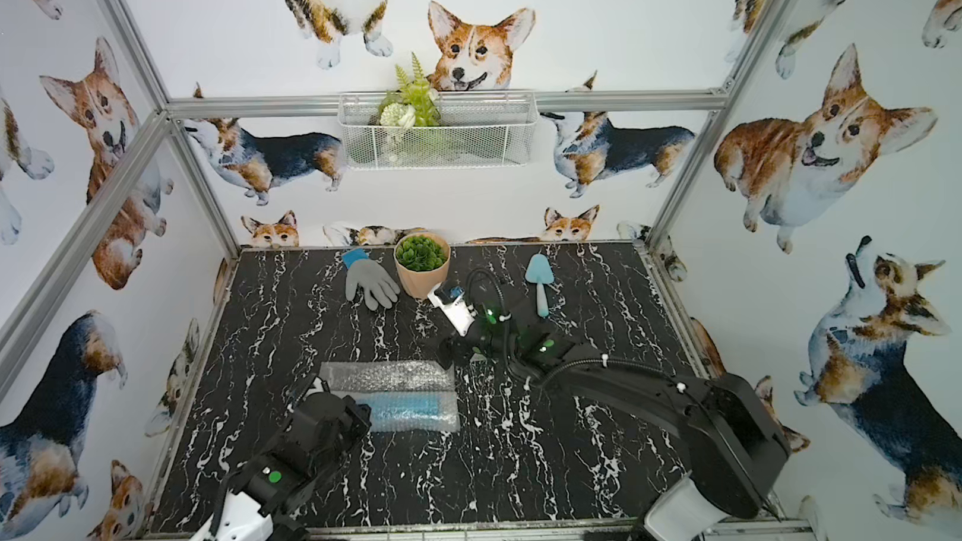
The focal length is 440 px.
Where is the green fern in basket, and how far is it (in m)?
(413, 103), 0.837 m
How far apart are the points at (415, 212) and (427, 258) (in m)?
0.208
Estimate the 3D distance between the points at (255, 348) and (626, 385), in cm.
81.3
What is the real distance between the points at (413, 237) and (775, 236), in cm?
75.2
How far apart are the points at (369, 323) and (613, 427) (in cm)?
58.3
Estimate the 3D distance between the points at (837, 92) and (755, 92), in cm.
19.4
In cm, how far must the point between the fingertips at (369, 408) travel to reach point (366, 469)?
13.5
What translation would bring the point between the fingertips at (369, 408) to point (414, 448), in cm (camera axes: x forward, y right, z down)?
6.6, 8.2, 9.7
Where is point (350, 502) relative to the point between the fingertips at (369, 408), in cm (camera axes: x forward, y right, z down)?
-0.1, -3.5, 17.2
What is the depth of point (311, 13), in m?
0.832
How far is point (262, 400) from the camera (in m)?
0.954
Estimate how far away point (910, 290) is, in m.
0.621
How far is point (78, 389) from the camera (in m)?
0.699
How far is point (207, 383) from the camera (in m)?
0.972
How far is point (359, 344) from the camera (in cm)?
104.4
